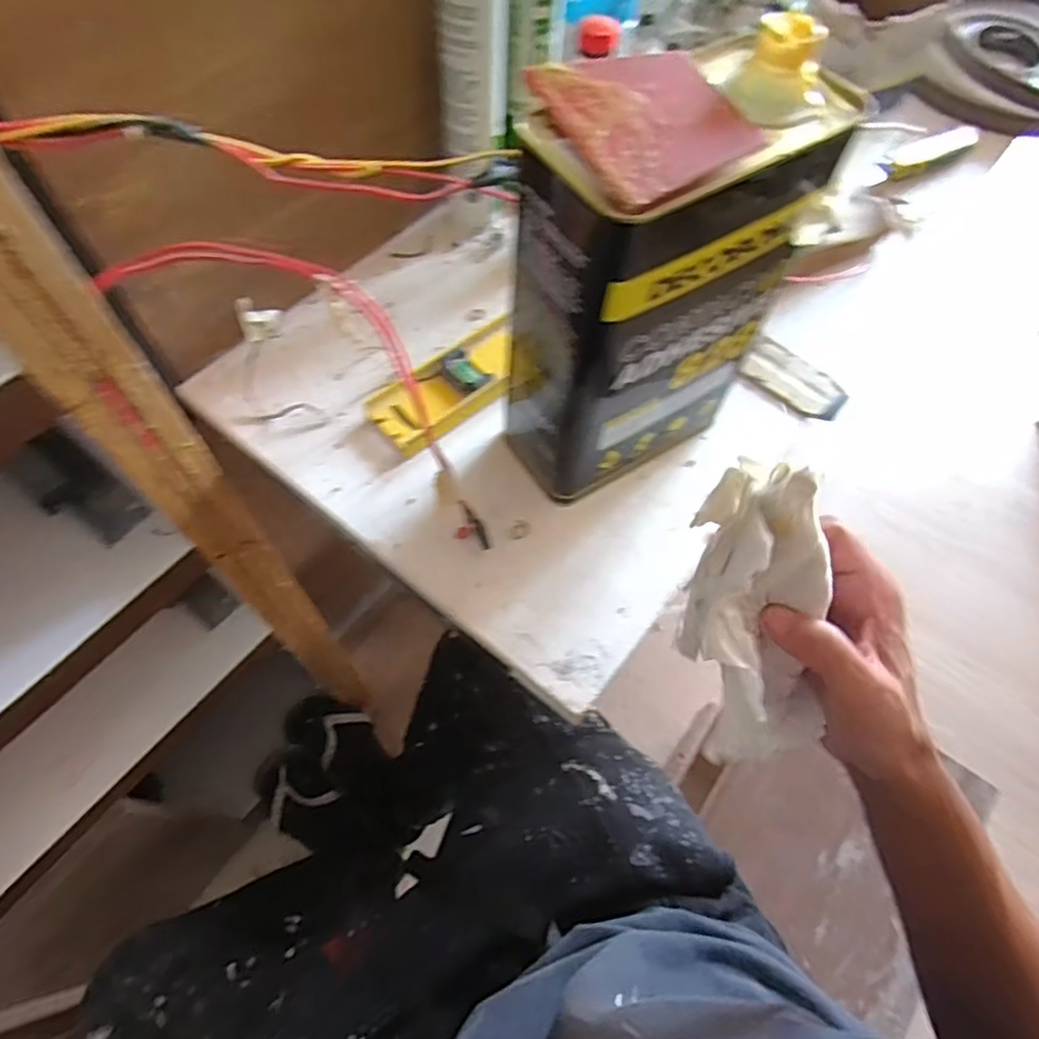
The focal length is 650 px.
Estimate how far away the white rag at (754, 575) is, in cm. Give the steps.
Edges: (755, 464), (732, 763)
Actual span ≈ 14.9 cm
Span in pixels = √((755 − 732)² + (763 − 464)²) = 300 px
Distance = focal length × actual span ÷ span in pixels = 650 × 14.9 ÷ 300 = 32.3 cm
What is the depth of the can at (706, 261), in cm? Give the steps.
Edges: (545, 120), (548, 496)
Actual span ≈ 23.4 cm
Span in pixels = √((548 − 545)² + (496 − 120)²) = 376 px
Distance = focal length × actual span ÷ span in pixels = 650 × 23.4 ÷ 376 = 40.5 cm
